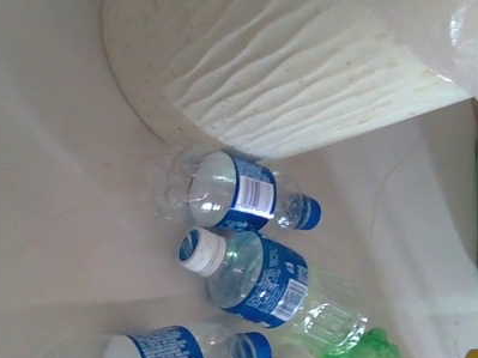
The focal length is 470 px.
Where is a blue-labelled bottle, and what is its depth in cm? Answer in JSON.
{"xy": [261, 281], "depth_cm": 32.3}
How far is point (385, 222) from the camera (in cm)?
52.2
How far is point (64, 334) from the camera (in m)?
0.299
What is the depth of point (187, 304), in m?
0.355
